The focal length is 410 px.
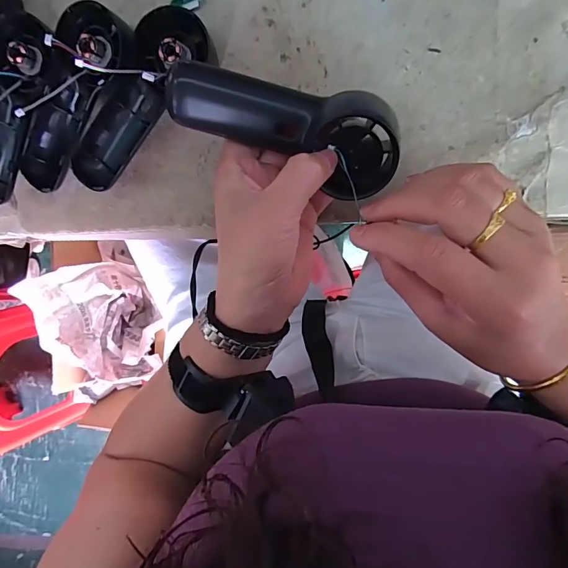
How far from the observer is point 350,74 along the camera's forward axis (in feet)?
1.041

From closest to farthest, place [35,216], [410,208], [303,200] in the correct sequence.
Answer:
[410,208] → [303,200] → [35,216]

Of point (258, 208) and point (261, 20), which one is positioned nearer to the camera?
point (258, 208)

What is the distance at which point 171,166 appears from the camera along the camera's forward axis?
34.8 centimetres

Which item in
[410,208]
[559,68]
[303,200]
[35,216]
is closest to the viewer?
[410,208]

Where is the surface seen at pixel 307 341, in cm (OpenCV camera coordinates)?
(2.3, 5.5, 38.3)

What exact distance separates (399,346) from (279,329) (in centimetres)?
15.2

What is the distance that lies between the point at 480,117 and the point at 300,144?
15.4 cm

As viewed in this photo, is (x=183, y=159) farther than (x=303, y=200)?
Yes

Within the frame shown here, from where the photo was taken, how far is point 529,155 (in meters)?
0.308

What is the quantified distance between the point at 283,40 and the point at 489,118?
0.171 m

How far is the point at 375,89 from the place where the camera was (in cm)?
31.5

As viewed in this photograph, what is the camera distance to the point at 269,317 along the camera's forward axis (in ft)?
0.886

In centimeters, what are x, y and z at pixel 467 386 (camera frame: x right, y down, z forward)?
(16.4, 9.1, 36.3)

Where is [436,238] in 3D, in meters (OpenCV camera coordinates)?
(0.075, -0.022, 0.198)

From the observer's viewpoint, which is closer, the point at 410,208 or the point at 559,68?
the point at 410,208

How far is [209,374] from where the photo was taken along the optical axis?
28.1 centimetres

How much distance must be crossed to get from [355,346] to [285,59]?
0.250 m

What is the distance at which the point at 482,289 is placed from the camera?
0.188m

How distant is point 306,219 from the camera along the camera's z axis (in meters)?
0.301

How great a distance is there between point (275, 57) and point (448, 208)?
0.693ft

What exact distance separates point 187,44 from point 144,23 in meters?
0.035

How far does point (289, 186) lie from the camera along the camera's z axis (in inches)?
9.21
